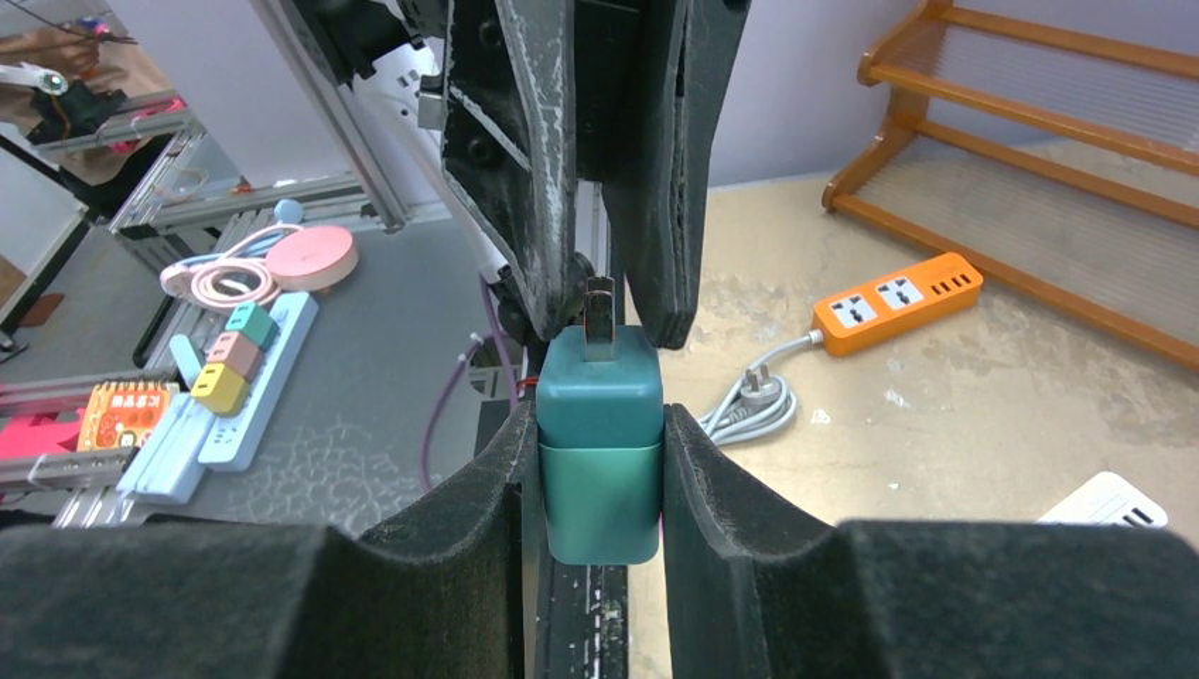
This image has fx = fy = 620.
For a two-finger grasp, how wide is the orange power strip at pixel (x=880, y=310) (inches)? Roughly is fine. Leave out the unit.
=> 2
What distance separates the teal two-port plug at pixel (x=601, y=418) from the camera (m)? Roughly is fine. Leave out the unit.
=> 0.13
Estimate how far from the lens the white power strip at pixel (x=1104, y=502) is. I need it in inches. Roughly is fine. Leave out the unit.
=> 17
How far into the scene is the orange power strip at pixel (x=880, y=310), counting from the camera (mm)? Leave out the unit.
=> 578
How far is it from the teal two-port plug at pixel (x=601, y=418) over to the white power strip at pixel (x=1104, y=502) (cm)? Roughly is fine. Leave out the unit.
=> 49
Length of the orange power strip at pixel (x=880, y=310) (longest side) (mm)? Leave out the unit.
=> 161
